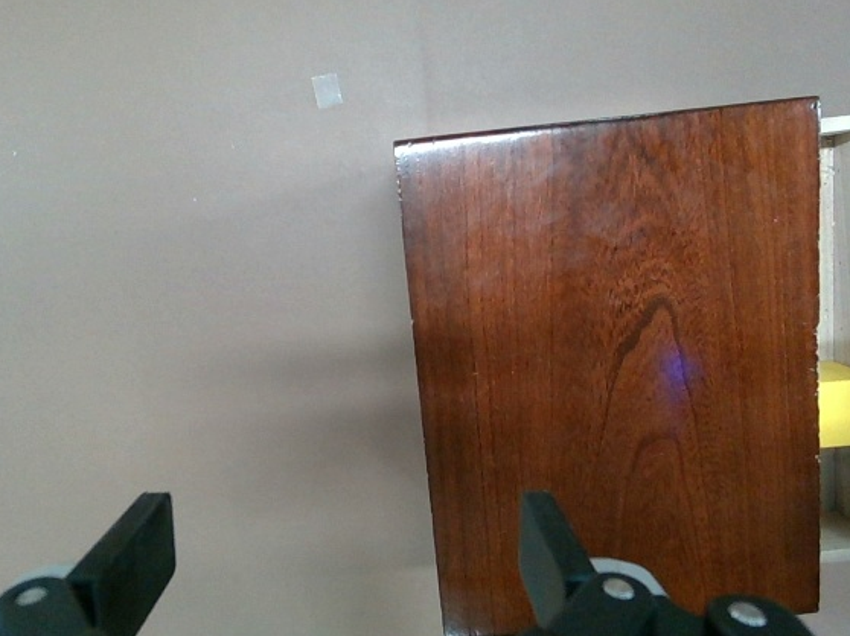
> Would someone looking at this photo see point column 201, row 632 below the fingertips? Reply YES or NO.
YES
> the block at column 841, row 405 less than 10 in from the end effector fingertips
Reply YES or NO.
NO
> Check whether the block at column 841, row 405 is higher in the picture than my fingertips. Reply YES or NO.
YES
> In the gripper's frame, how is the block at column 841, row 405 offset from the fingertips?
right: 12.9 in, down: 1.4 in, forward: 9.4 in
